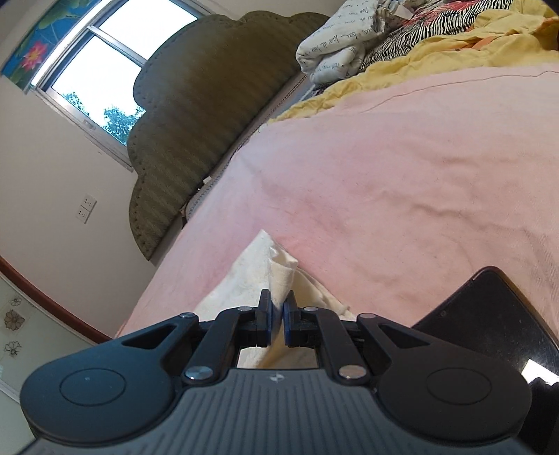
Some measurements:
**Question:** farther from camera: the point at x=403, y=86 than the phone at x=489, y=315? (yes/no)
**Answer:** yes

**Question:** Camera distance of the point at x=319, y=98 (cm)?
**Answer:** The depth is 53.7 cm.

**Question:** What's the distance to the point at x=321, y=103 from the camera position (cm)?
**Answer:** The depth is 52.4 cm.

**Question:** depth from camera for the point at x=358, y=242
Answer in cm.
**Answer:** About 19.4 cm from the camera.

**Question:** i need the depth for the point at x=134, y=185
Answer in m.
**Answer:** About 1.353 m.

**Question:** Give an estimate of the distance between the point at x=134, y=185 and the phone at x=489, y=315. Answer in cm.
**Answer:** That's roughly 160.1 cm.

